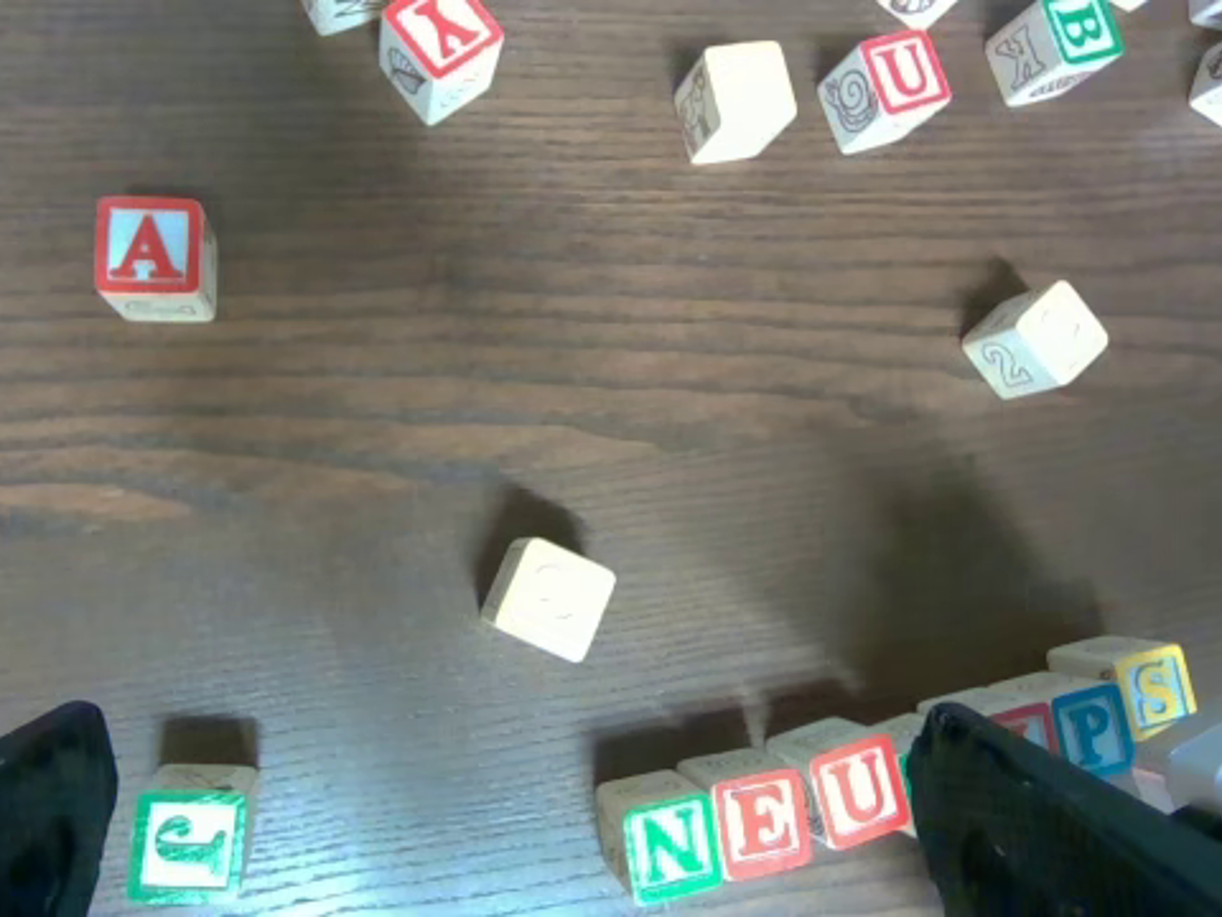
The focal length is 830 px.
- grip width for the plain-faced cube near x=734, y=98: 39 millimeters
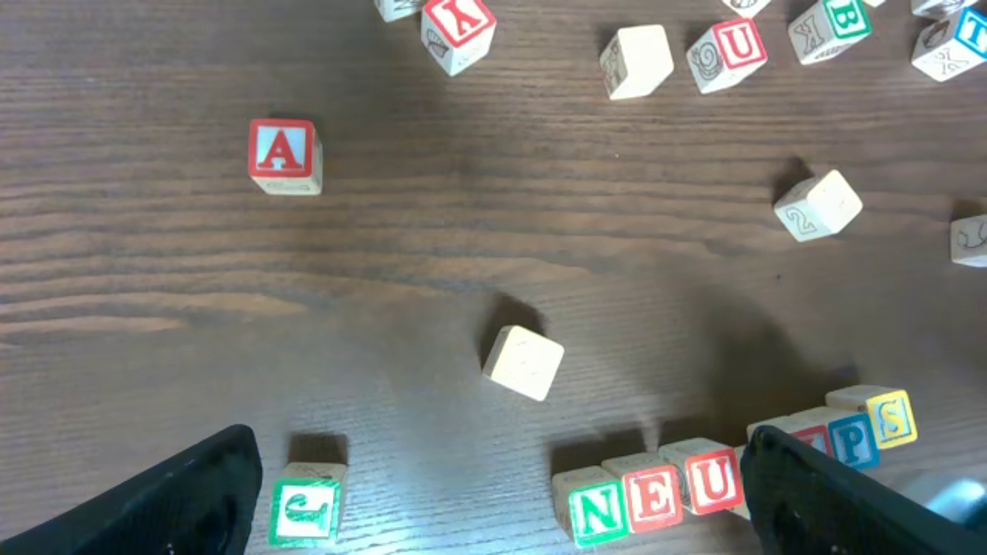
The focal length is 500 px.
- grip width for the plain cube near x=636, y=60: 39 millimeters
